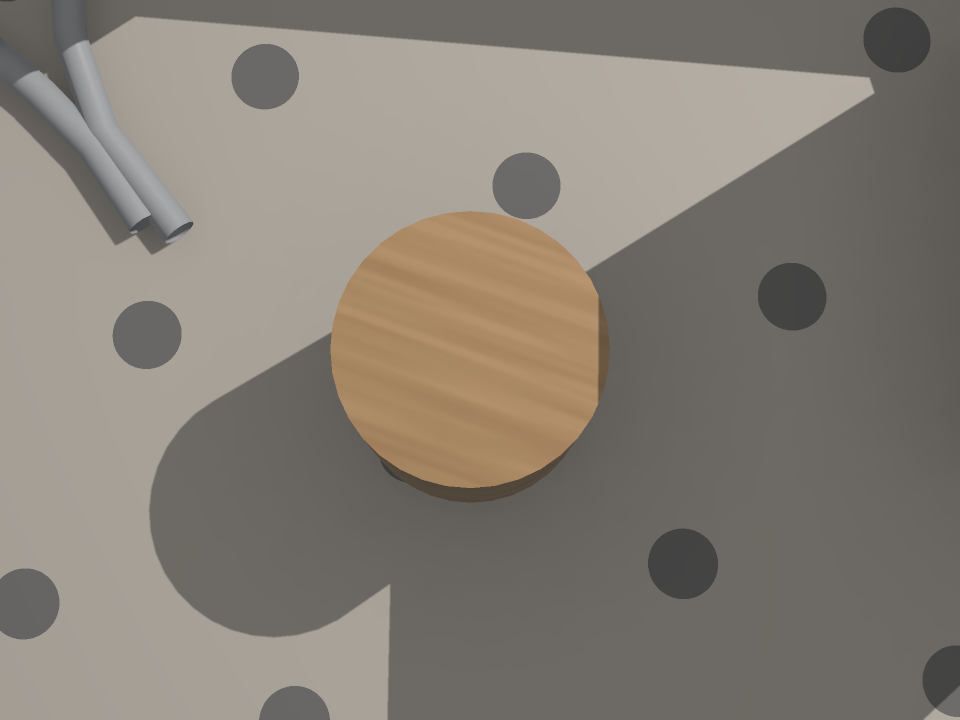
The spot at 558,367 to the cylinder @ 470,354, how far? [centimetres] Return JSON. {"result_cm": 1.5}
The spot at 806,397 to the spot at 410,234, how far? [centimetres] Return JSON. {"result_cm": 9.5}
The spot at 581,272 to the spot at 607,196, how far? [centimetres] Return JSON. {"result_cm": 5.9}
